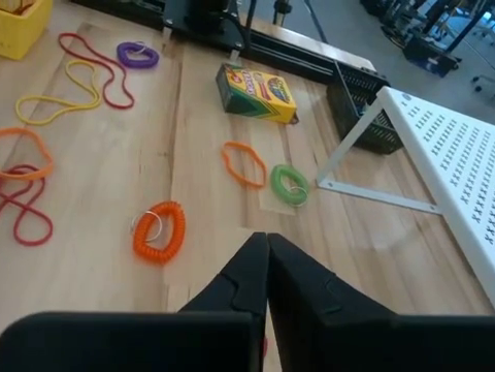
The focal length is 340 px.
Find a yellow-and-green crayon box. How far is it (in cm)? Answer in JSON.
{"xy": [257, 97], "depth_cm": 42.9}
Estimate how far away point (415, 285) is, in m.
0.360
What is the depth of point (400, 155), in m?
0.531
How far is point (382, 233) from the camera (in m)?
0.394
